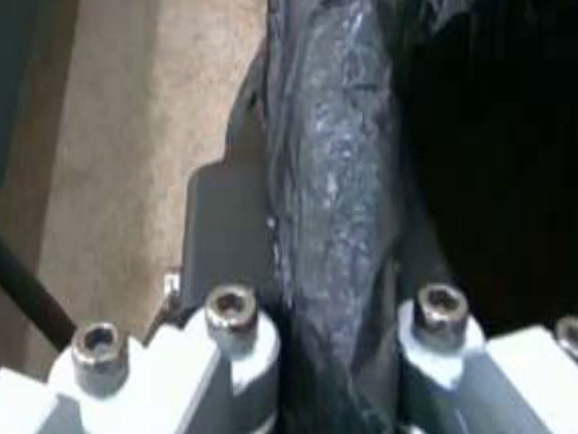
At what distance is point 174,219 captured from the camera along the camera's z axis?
72.2 cm

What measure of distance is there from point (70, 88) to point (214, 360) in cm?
91.4

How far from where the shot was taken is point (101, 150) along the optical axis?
82.8 cm

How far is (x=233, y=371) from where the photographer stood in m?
0.091

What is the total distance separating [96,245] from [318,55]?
0.678 m

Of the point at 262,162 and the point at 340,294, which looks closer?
the point at 340,294

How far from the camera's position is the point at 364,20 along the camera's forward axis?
109mm

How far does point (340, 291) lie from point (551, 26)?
10.6cm

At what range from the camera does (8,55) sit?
22.79 inches

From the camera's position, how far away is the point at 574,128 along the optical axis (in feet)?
0.625

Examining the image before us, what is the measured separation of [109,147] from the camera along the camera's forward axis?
826 mm

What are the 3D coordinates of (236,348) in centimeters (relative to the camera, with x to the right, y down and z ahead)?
(-0.7, 1.3, 9.2)

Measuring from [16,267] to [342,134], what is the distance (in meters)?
0.518

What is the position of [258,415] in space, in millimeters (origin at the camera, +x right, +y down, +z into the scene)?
(-5, 21, 95)

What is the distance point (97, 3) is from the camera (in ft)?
3.349

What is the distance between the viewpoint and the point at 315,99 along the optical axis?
0.342 ft

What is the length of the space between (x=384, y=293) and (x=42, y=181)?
2.707 feet

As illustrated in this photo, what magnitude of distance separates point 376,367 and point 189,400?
0.026 m

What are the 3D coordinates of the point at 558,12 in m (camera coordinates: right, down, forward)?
(0.066, -0.038, 0.167)
